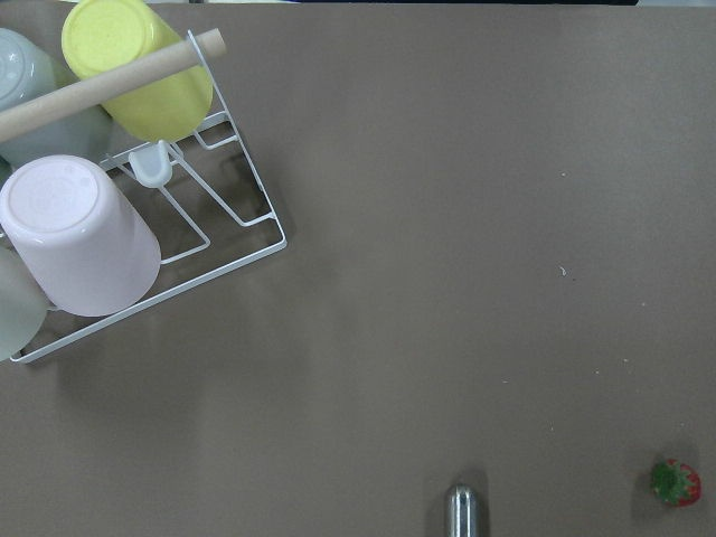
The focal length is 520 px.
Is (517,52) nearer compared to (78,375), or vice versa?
(78,375)

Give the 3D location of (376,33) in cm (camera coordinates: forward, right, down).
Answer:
(49.1, 1.7, -22.5)

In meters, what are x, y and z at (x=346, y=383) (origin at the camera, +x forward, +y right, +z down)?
(0.407, -0.010, 0.087)

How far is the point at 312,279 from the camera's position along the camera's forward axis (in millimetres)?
429

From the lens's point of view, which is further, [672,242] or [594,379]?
[672,242]

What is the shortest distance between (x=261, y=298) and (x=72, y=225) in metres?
0.17

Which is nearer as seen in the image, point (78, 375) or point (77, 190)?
point (77, 190)

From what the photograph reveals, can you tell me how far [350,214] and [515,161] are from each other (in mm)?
153

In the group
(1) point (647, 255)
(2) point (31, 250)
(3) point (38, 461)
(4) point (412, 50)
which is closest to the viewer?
(2) point (31, 250)

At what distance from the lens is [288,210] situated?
0.44 meters

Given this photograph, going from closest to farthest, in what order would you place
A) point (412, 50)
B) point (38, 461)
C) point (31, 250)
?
point (31, 250)
point (38, 461)
point (412, 50)

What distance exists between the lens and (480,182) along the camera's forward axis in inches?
17.85

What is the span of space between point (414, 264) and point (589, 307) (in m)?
0.15

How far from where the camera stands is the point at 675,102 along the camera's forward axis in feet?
1.56

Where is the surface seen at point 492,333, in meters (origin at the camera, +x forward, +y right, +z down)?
(0.419, 0.108, 0.050)

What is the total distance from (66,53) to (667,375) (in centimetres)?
47.7

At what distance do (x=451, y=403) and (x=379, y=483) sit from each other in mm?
81

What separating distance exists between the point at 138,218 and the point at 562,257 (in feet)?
1.08

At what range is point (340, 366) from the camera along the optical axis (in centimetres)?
41.1

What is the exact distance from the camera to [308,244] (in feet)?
1.43

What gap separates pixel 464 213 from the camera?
0.45 metres

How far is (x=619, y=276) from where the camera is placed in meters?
0.43

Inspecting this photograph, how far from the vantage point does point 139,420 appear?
15.68 inches
